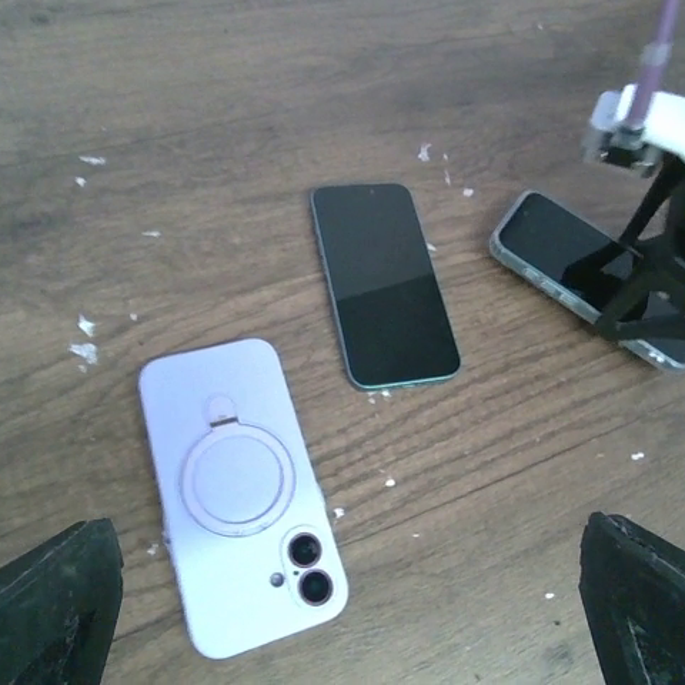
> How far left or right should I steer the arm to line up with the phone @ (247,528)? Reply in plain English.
Roughly 4.9 cm to the left.
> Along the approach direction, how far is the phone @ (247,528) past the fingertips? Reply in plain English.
I'd say 13.7 cm.
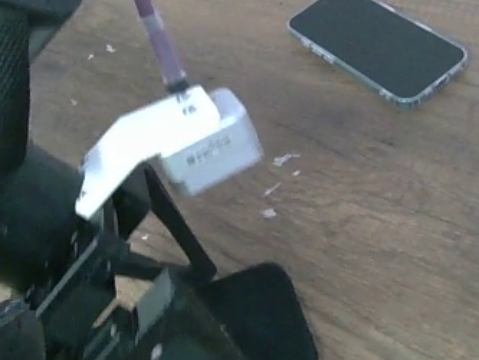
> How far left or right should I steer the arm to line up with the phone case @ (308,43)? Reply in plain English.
Roughly 0.2 cm to the right.
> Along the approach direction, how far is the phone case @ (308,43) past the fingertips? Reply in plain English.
I'd say 38.6 cm.
